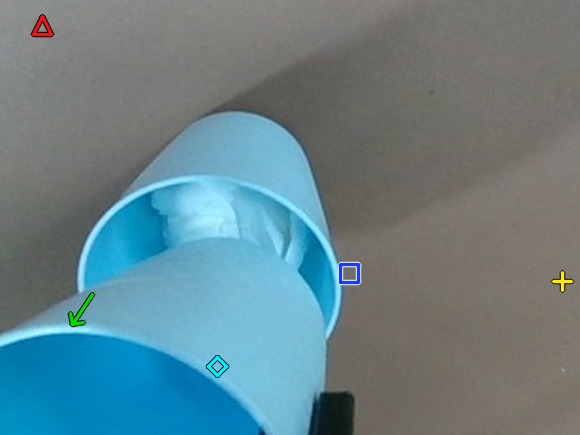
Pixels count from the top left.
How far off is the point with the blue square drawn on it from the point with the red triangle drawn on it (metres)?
0.151
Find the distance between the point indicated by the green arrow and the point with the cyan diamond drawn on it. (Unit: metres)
0.027
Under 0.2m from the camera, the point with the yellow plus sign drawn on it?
No
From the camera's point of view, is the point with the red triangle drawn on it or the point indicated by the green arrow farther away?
point with the red triangle drawn on it
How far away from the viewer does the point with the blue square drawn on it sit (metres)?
0.304
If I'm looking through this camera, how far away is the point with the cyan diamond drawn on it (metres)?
0.135
